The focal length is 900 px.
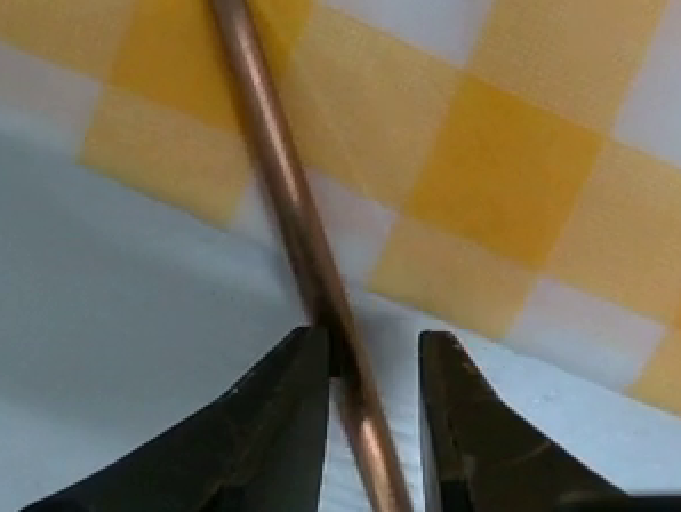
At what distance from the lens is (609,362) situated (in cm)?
15.5

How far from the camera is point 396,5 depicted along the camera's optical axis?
0.453ft

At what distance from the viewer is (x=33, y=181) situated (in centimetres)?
14.9

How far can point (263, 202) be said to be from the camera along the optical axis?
146 millimetres

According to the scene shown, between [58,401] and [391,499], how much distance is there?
0.061 meters

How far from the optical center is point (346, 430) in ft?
0.521

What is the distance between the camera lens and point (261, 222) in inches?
5.83

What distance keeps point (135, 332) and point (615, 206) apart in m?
0.084

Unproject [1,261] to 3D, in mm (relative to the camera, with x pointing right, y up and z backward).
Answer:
(-55, -1, -152)

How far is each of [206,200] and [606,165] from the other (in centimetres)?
6.6

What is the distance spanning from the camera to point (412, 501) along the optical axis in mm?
164

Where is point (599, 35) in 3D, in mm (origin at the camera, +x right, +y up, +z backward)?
(42, 35, -141)

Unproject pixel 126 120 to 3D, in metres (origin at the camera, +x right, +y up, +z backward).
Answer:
(-0.032, 0.021, -0.140)

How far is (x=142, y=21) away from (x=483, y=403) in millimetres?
77

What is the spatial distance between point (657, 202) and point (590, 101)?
21 mm

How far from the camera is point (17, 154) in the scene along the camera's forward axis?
148 mm

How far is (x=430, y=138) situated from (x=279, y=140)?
0.079 feet

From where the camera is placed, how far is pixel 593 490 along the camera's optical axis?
8.0cm
